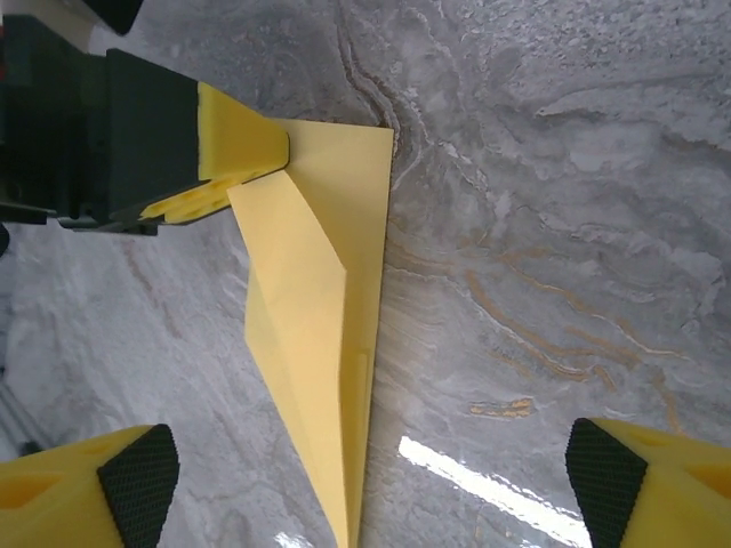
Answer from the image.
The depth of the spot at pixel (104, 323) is 38.0 centimetres.
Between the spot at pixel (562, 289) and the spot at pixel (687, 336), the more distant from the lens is the spot at pixel (562, 289).
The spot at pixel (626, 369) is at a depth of 13.2 centimetres.
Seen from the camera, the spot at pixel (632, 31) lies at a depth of 13.5 centimetres.
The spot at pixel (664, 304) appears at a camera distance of 12.7 centimetres.
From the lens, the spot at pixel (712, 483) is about 6.5 centimetres away.
